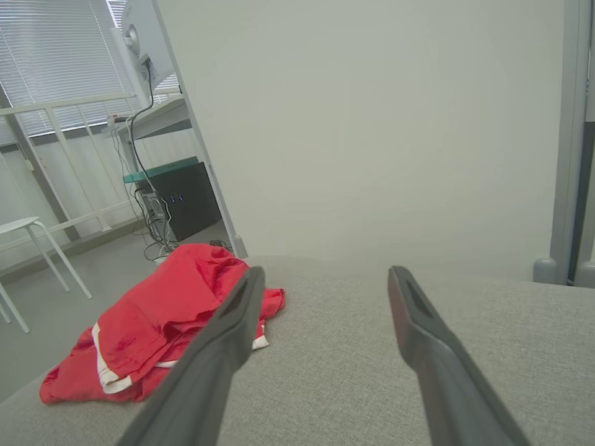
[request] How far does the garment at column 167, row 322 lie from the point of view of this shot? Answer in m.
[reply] ~0.29 meters
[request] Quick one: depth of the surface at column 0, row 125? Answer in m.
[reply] ~2.05 meters
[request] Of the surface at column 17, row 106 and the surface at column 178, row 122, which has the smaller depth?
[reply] the surface at column 178, row 122
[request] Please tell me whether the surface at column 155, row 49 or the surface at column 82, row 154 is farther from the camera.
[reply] the surface at column 82, row 154
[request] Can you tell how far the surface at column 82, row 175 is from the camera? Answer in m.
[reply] ~2.34 meters
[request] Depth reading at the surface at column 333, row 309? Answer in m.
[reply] ~0.34 meters
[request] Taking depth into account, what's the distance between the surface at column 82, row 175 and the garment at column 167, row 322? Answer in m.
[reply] ~2.53 meters
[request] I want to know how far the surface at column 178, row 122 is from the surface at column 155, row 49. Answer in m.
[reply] ~0.28 meters
